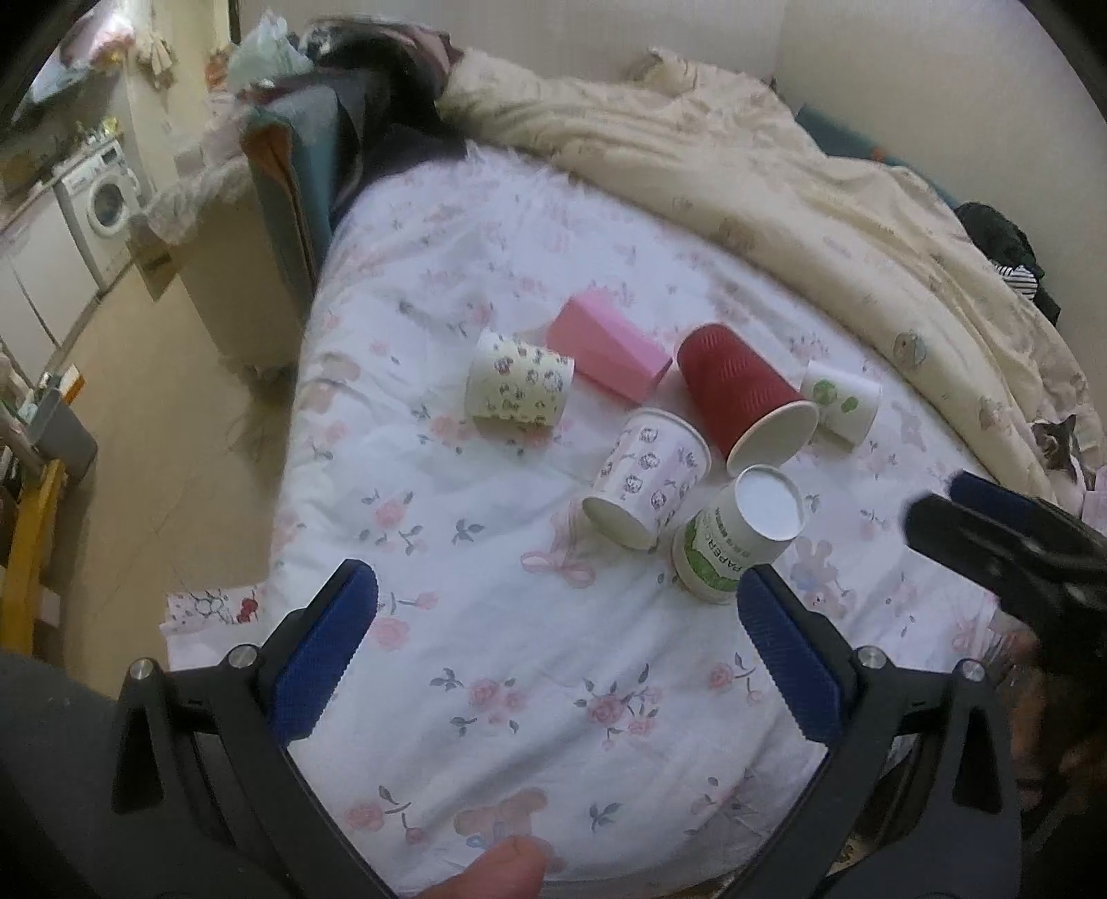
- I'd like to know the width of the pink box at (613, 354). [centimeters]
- The pink box at (613, 354): about 5.7cm.
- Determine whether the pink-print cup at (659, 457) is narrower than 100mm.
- Yes.
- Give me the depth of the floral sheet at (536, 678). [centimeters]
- That's 21.9cm.
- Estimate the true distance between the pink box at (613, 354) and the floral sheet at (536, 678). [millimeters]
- About 242mm, straight-line.
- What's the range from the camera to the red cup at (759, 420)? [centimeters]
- Depth: 27.2cm.
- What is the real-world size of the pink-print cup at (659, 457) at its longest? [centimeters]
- It's about 9.0cm long.
